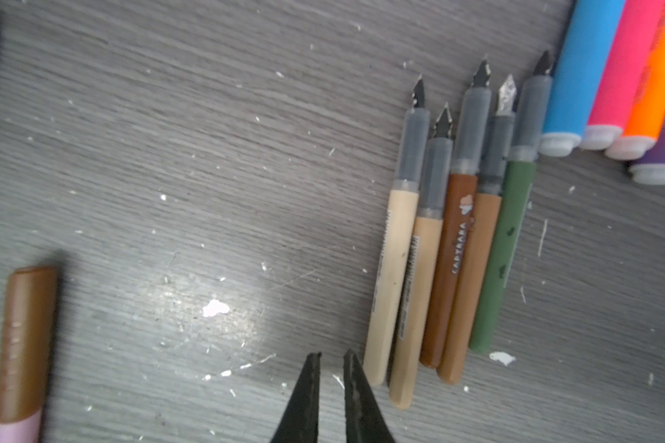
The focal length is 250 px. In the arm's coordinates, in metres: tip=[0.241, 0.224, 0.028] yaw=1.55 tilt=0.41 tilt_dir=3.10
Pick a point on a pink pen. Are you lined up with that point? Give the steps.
Pink pen: at (621, 68)
Spot straight below the gripper: (331, 338)
Gap right in the image ≈ 0.115 m
Gap up in the image ≈ 0.107 m
Image right, in the arm's axes = (cos(yaw), sin(yaw)) = (cos(1.55), sin(1.55)) = (0.021, 1.000)
Image up, in the arm's axes = (-sin(yaw), cos(yaw)) = (-1.000, 0.021)
Move = gap right · image right + gap up · image up = 0.115 · (0.021, 1.000) + 0.107 · (-1.000, 0.021) = (-0.105, 0.117) m
New position = tip + move = (0.241, 0.224) + (-0.105, 0.117) = (0.136, 0.341) m
Length of the move = √((-0.105)² + 0.117²) = 0.157 m
Lined up (within 0.02 m)? 0.157 ≥ 0.02, so no
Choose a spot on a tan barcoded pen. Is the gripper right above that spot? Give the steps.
Tan barcoded pen: at (437, 162)
Spot straight below the gripper: (331, 338)
Gap right in the image ≈ 0.043 m
Gap up in the image ≈ 0.074 m
Image right, in the arm's axes = (cos(yaw), sin(yaw)) = (cos(1.55), sin(1.55)) = (0.021, 1.000)
Image up, in the arm's axes = (-sin(yaw), cos(yaw)) = (-1.000, 0.021)
Move = gap right · image right + gap up · image up = 0.043 · (0.021, 1.000) + 0.074 · (-1.000, 0.021) = (-0.073, 0.045) m
New position = tip + move = (0.241, 0.224) + (-0.073, 0.045) = (0.168, 0.269) m
Length of the move = √((-0.073)² + 0.045²) = 0.086 m
Lined up (within 0.02 m)? 0.086 ≥ 0.02, so no
